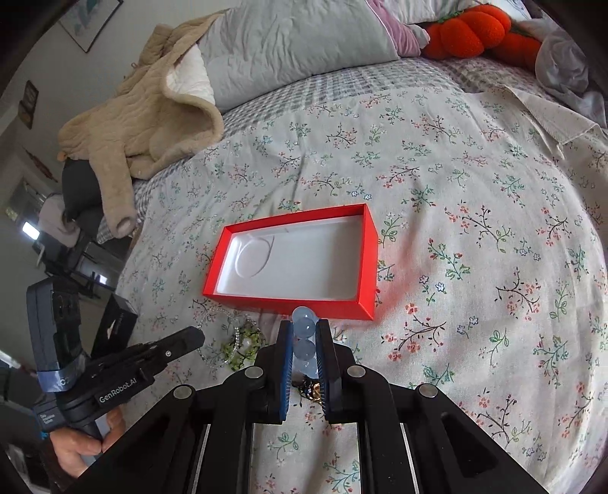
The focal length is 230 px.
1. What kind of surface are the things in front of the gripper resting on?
A bed with a floral cover
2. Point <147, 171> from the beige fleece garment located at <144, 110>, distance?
273 mm
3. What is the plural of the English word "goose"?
Geese
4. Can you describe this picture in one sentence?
Black gripper jaws reach toward an open red box with a white inside and some small beaded items on a floral cloth, with a beige fleece garment, bedding and a second hand-held gripper around them.
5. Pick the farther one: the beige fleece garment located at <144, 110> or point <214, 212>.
the beige fleece garment located at <144, 110>
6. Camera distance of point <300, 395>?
201 mm
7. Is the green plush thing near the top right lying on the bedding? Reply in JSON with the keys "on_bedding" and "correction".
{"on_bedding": true, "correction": "The plush thing is orange, not green."}
